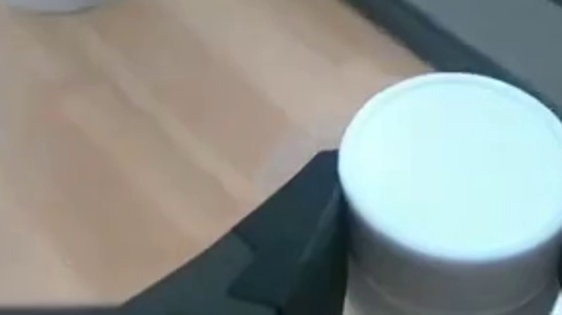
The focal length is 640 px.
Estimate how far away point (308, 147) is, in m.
0.370
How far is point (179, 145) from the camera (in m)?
0.356
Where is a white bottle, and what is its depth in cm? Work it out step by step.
Location: (461, 159)
Opposite edges: (351, 255), (557, 255)
Size in the image = 557 - 351 = 206 px
Actual size ≈ 2.9 cm
Distance from the camera = focal length × actual size / size in the image = 640 × 2.9 / 206 = 9.0 cm
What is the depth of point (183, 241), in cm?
31.9
